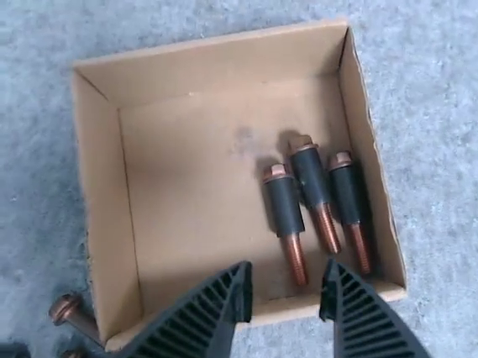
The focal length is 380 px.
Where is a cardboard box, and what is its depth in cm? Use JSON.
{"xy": [181, 122], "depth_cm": 25.1}
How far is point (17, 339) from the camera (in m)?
0.238
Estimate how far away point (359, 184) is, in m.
0.227
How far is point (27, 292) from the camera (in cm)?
24.1
